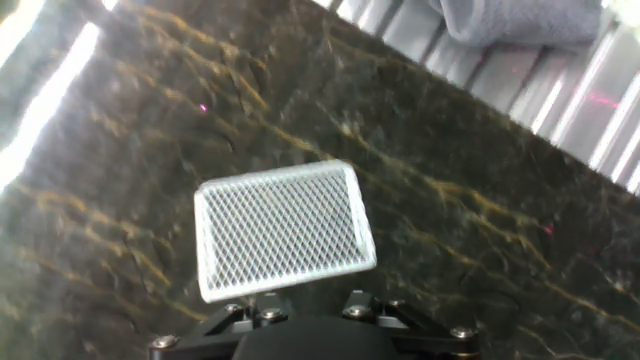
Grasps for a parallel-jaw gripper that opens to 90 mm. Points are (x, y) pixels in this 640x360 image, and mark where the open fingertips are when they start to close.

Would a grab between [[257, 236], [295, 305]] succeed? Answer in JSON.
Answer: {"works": true}

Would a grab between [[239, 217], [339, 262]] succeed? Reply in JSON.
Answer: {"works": false, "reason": "finger_hits_object"}

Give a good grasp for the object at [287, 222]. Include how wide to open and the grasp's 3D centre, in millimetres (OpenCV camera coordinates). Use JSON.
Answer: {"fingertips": [[276, 192], [291, 293]], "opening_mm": 70, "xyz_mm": [-27, 46, 310]}

